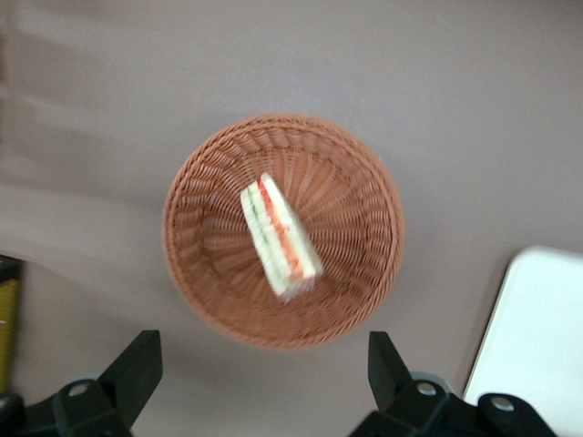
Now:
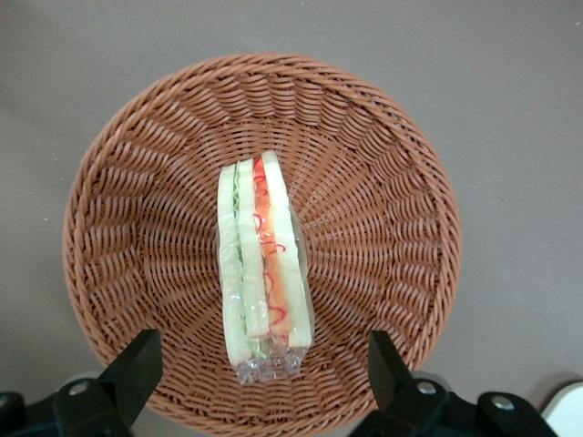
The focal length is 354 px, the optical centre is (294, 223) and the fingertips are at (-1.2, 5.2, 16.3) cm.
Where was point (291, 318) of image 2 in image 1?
[301, 263]
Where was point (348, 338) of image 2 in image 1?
[353, 270]
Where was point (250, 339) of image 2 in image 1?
[283, 280]
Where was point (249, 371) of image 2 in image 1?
[287, 296]
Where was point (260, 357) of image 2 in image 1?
[291, 287]
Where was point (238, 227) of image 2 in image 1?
[260, 224]
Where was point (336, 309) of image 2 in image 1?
[338, 254]
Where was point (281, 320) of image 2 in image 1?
[296, 266]
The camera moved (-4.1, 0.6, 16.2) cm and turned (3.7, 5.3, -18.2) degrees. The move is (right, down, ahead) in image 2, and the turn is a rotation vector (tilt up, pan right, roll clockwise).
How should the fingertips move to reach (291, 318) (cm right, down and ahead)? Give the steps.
In image 1: (301, 263)
Lens distortion: small
Without the rotation = (301, 263) rotated by (-3.7, -5.3, 18.2) degrees = (252, 281)
Disparity in x = 252 - 291 = -39 px
Pixels from centre = 252 - 294 = -42 px
Depth = (focal length × move right - pixels from centre × move ahead) / disparity = (354 × (-4.1) - (-42) × 16.2) / (-39) = (-1451.4 - (-680.4)) / (-39) = -771 / (-39) = 19.8 cm
Right of the camera = (x - centre x) × depth / focal length = (291 - 294) × 19.8 / 354 = -0.2 cm
Down from the camera = (y - centre y) × depth / focal length = (318 - 223) × 19.8 / 354 = 5.3 cm
Offset = (right, down, depth) - fingertips = (-0.2, 5.3, 19.8) - (-1.2, 5.2, 16.3) = (1.0, 0.1, 3.5) cm
Is that point where the fingertips would close? no
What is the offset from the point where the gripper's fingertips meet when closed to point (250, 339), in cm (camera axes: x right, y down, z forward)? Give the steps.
In image 1: (283, 280)
Lens distortion: small
Without the rotation = (283, 280) rotated by (-3.7, -5.3, 18.2) degrees = (229, 292)
Disparity in y = 292 - 339 = -47 px
Pixels from centre = 292 - 223 = 69 px
Depth = (focal length × move down - pixels from centre × move ahead) / disparity = (354 × 0.6 - 69 × 16.2) / (-47) = (212.4 - 1117.8) / (-47) = -905.4 / (-47) = 19.3 cm
Right of the camera = (x - centre x) × depth / focal length = (250 - 294) × 19.3 / 354 = -2.4 cm
Down from the camera = (y - centre y) × depth / focal length = (339 - 223) × 19.3 / 354 = 6.3 cm
Offset = (right, down, depth) - fingertips = (-2.4, 6.3, 19.3) - (-1.2, 5.2, 16.3) = (-1.2, 1.1, 3.0) cm
Is that point where the fingertips would close? no
